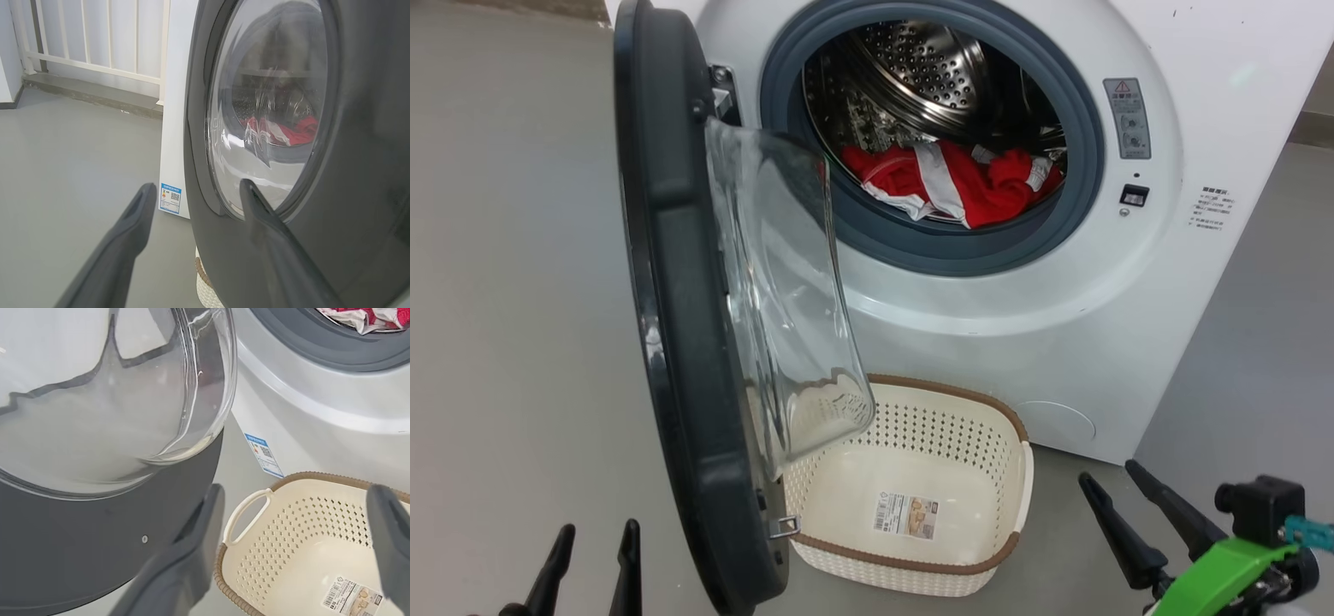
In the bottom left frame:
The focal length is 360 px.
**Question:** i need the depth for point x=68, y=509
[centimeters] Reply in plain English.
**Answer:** In this image, the depth of point x=68, y=509 is roughly 30.3 cm.

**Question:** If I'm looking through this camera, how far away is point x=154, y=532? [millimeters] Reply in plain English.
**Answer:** The range from the camera to point x=154, y=532 is 369 mm.

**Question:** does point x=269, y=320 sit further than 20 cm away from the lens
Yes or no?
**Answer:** yes

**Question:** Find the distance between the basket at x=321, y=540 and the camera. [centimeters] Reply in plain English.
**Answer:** Measured from the camera, the basket at x=321, y=540 is 57.3 cm away.

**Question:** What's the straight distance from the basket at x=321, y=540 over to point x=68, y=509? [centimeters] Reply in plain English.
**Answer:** The distance from the basket at x=321, y=540 to point x=68, y=509 is 40.8 cm.

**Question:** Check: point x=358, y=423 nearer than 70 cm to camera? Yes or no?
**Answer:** yes

